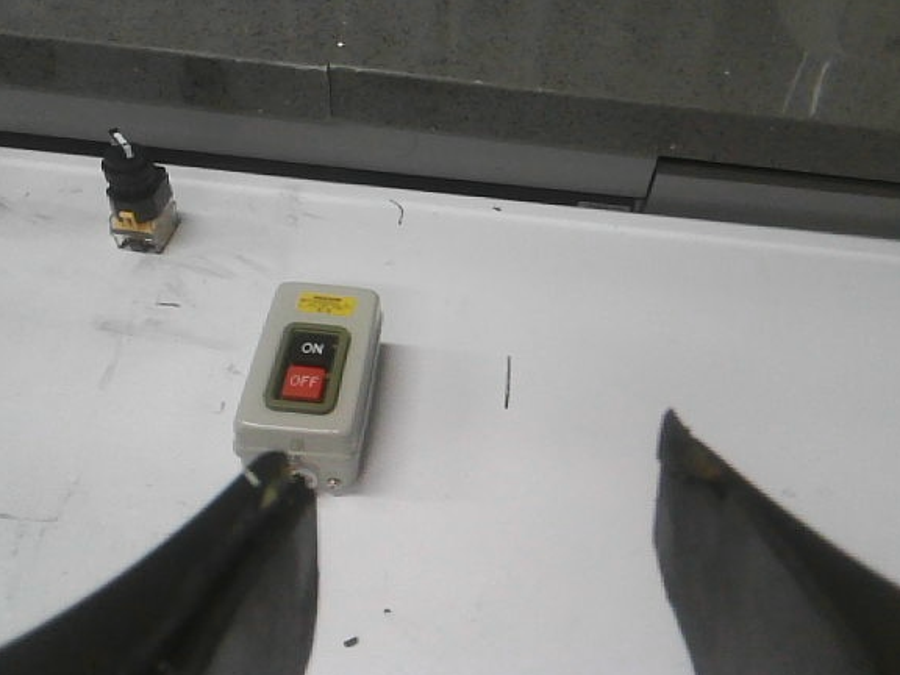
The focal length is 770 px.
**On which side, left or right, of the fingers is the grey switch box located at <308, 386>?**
Left

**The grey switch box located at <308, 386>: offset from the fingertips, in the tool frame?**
Left: 3.1 inches / down: 3.9 inches / forward: 8.8 inches

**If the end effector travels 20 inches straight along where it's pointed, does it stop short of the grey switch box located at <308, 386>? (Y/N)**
N

